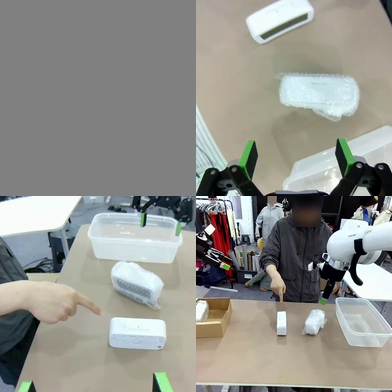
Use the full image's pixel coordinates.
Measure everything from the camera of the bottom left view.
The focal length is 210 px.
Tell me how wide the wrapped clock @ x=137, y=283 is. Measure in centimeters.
roughly 9.6 centimeters

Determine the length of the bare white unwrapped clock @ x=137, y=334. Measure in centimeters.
roughly 13.1 centimeters

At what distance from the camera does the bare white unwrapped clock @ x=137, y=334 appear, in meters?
roughly 0.479 meters

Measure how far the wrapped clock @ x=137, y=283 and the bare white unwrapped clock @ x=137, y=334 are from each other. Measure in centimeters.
roughly 16.5 centimeters

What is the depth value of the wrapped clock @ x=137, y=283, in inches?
roughly 22.5 inches

